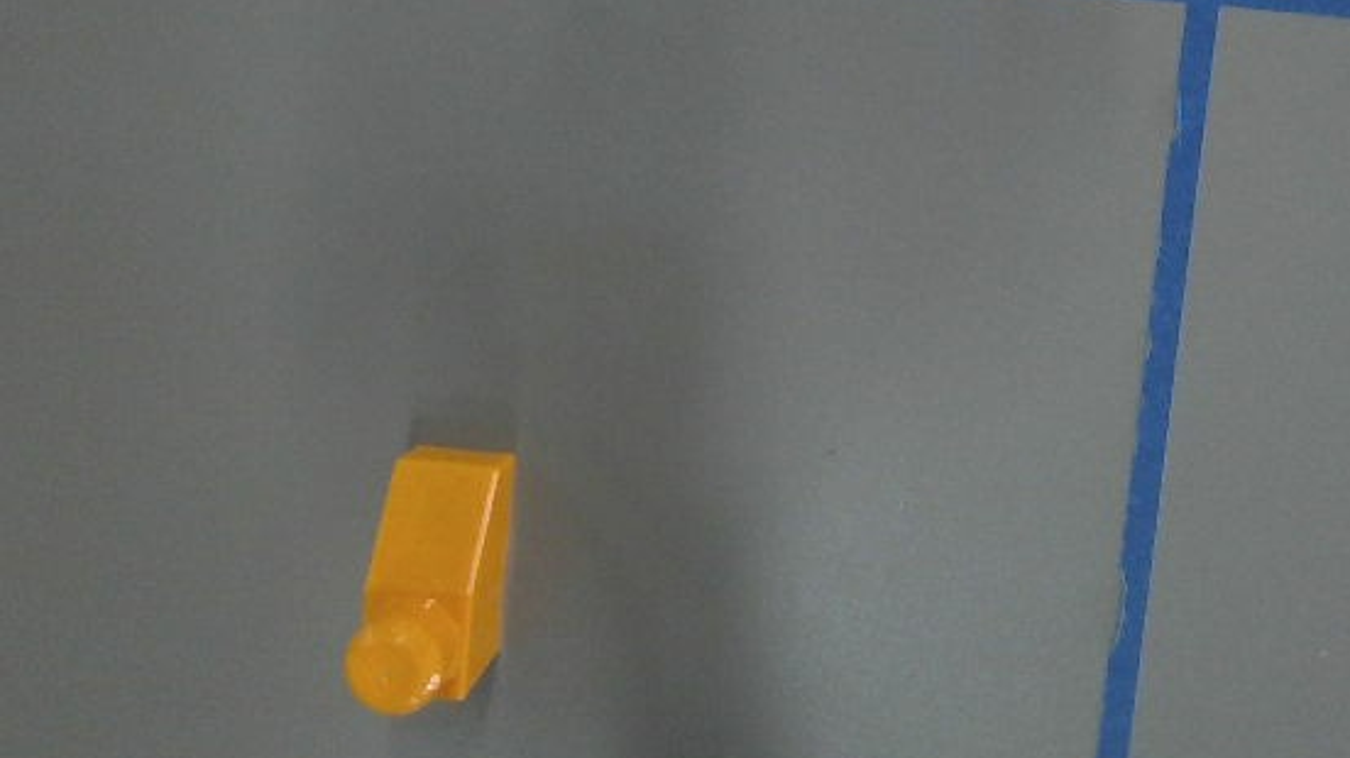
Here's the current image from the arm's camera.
Based on the photo, the length of the orange block @ <426, 644> is estimated at 7cm.
The orange block @ <426, 644> is roughly 4cm across.
